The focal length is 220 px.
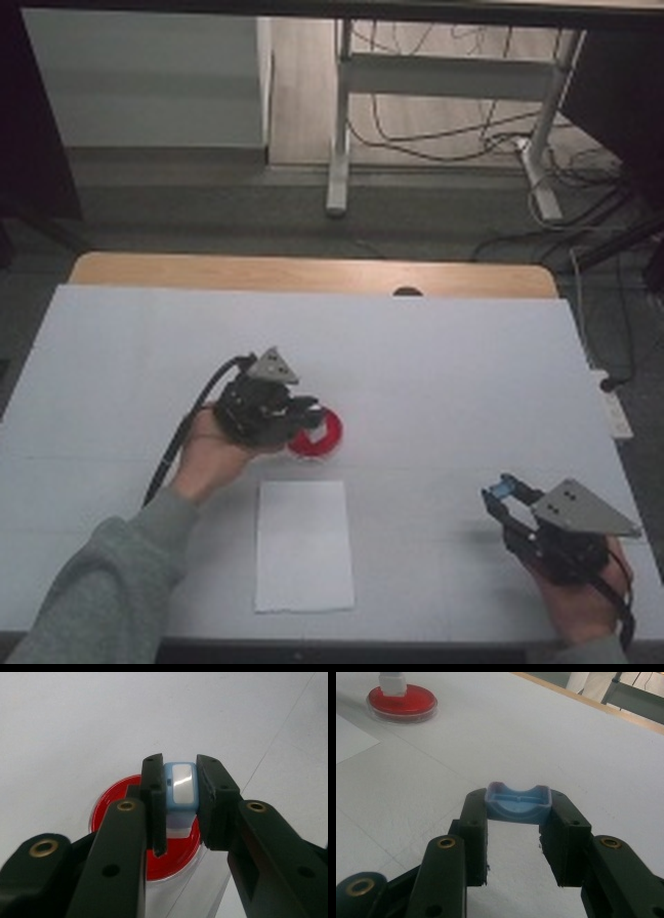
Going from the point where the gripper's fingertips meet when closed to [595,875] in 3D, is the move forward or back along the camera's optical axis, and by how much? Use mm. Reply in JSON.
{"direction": "back", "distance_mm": 44}

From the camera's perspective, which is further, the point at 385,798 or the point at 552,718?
the point at 552,718

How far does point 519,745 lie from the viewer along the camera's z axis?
0.26 m

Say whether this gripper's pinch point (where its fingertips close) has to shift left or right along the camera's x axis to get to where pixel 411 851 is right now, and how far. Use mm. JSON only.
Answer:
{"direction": "left", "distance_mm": 65}

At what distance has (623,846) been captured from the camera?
2.75 inches

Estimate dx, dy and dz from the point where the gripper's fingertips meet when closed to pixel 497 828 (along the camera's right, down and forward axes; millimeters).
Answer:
(-8, 20, 61)

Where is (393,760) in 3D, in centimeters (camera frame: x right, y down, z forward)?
(-9.9, -3.2, 20.5)

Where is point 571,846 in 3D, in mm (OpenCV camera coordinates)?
(24, 17, 76)

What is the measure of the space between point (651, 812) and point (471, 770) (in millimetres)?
181

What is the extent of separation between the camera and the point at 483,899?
13.5 centimetres

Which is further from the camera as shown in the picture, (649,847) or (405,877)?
(649,847)

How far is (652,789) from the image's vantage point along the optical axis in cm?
25.0

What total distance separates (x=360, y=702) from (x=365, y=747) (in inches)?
3.73

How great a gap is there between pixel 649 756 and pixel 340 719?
14.83 inches

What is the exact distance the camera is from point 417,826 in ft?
0.53

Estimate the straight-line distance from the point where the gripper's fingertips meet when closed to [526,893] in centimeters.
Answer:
6.5

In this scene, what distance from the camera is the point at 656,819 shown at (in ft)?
0.71

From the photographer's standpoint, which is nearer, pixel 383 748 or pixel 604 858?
pixel 604 858

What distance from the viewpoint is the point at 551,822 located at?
8.8cm

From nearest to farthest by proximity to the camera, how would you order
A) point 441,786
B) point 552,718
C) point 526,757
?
point 441,786, point 526,757, point 552,718

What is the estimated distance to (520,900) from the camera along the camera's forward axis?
139 millimetres

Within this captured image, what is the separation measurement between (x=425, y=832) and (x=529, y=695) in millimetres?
306

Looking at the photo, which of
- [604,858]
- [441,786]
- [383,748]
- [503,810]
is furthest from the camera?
[383,748]

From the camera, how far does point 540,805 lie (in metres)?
0.09

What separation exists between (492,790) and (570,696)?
0.44m

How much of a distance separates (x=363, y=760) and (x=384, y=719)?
7.2cm

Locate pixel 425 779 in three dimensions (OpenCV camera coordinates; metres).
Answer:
(-0.066, -0.014, 0.196)
